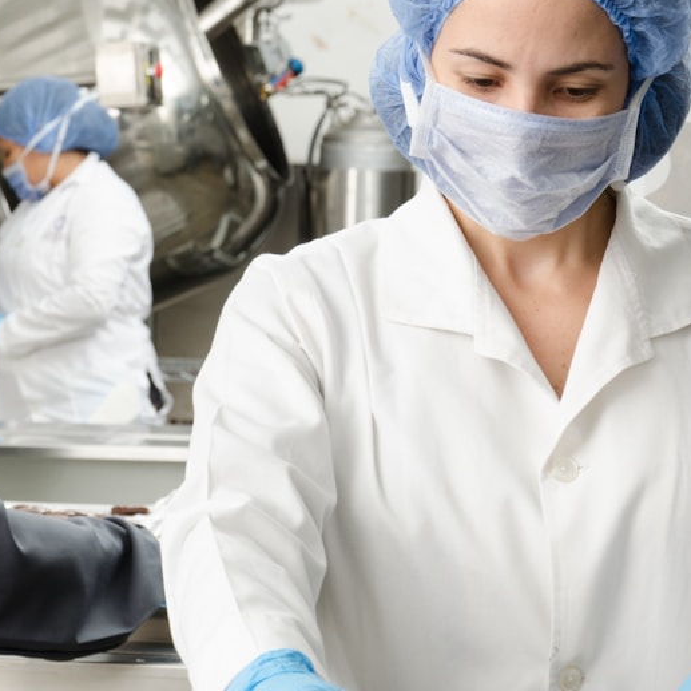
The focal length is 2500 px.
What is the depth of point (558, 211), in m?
2.083
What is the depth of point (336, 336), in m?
2.069
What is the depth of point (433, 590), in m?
2.033
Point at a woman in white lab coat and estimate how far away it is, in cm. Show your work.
Location: (70, 270)
Endpoints: (50, 78), (82, 421)
Size in pixels = sqrt((82 - 50)^2 + (421 - 78)^2) = 344 px
True size ≈ 68.7 cm
Depth = focal length * true size / size in pixels = 2500 * 68.7 / 344 = 499.3 cm
